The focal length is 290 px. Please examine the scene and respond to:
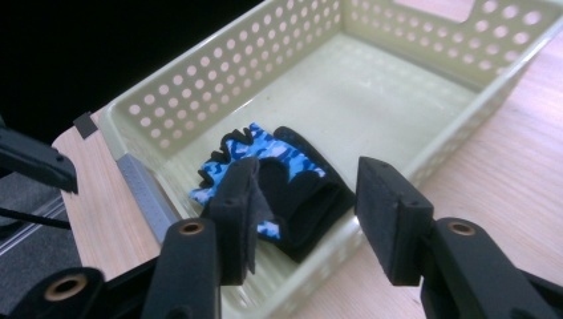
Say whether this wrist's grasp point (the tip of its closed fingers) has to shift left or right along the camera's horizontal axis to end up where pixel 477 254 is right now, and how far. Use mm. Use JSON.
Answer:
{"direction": "right", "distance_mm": 31}

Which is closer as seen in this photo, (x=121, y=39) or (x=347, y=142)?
(x=347, y=142)

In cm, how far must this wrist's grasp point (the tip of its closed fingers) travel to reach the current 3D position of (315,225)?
10.6

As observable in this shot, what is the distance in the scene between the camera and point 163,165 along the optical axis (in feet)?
0.952

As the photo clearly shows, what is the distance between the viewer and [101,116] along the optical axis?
231mm

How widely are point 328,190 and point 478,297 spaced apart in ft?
0.553

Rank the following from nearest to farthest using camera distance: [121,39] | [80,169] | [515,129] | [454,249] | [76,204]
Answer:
[454,249] < [515,129] < [76,204] < [80,169] < [121,39]

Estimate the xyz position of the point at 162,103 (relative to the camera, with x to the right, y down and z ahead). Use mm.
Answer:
(-107, -51, 262)

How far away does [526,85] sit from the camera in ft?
0.842

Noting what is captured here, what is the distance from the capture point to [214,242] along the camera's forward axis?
65 millimetres

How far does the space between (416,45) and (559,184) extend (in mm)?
171

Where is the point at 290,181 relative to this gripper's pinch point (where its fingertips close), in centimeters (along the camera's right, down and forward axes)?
(-0.2, 1.1, 11.4)

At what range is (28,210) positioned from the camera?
1176 millimetres

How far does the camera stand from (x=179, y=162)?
29.4cm

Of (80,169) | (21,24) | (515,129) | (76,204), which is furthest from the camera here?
(21,24)

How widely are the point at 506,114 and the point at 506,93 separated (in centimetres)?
2.6

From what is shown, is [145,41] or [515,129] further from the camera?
[145,41]

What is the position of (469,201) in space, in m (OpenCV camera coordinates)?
(0.140, 0.031, 0.213)

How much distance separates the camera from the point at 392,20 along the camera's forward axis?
29.7 cm

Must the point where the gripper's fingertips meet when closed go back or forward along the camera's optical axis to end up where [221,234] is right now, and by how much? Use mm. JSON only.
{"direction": "back", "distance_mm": 40}

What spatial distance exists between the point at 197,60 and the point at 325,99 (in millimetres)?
131

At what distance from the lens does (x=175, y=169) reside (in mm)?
290

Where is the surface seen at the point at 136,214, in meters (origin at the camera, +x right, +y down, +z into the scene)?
(-0.137, 0.052, 0.272)

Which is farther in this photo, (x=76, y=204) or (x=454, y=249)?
(x=76, y=204)

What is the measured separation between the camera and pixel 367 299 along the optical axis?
0.633 feet

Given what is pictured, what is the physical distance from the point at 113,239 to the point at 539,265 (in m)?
0.328

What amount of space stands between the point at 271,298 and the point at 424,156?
104 millimetres
